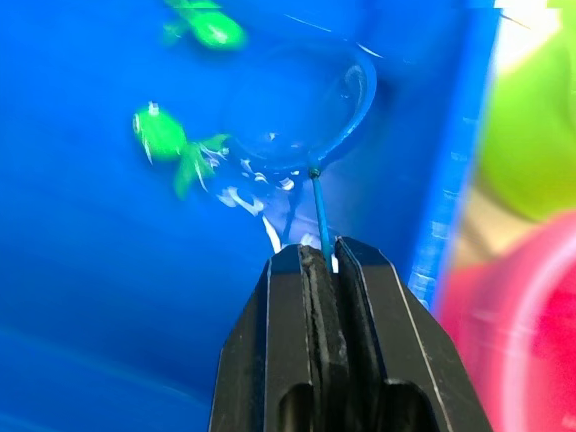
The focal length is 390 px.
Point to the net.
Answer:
[319,212]

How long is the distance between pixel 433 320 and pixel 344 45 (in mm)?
154

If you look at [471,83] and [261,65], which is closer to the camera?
[471,83]

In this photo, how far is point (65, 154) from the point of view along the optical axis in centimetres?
16.3

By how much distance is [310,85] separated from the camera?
182 mm

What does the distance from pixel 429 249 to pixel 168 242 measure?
0.102m

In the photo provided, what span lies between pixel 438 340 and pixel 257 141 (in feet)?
0.422

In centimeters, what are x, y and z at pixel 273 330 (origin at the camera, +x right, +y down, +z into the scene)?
(-0.2, 1.8, 6.2)

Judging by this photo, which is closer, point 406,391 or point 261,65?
point 406,391

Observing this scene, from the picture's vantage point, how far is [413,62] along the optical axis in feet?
0.539

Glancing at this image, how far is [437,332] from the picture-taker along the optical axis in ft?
0.206

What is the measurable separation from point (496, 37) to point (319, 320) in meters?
0.131

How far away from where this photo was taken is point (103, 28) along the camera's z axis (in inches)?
7.10

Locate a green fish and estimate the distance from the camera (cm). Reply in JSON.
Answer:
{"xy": [161, 134], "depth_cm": 16.8}

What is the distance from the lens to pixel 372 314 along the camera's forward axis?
0.063 m

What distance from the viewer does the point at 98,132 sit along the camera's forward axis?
16.7cm

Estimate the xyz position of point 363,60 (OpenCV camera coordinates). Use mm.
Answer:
(35, -72, 180)

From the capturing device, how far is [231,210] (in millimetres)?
166

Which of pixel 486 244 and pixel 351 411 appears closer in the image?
pixel 351 411
